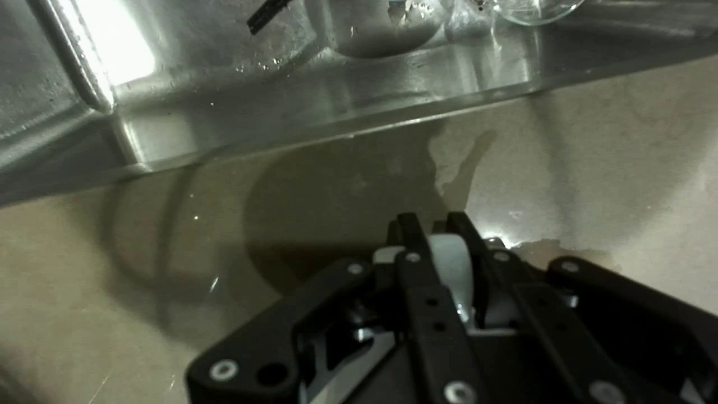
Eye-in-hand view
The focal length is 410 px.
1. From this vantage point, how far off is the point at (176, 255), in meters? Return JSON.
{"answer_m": 0.194}
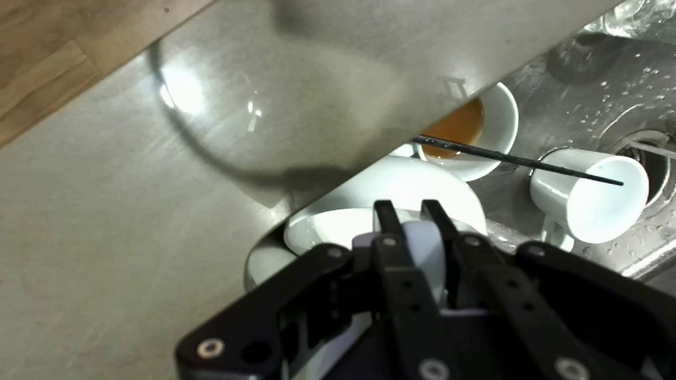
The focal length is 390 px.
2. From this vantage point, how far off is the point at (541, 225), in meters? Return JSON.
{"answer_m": 0.449}
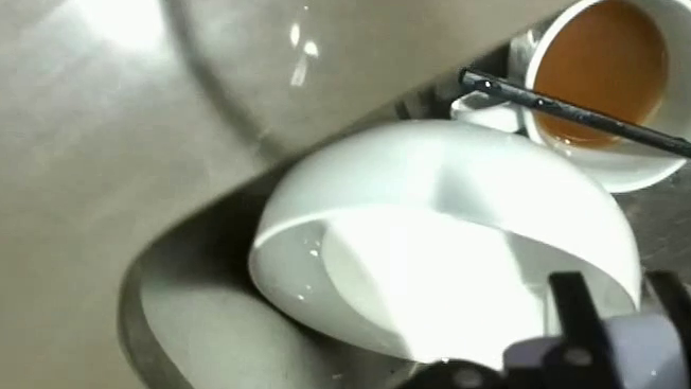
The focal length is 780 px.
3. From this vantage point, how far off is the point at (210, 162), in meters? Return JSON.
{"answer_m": 0.200}
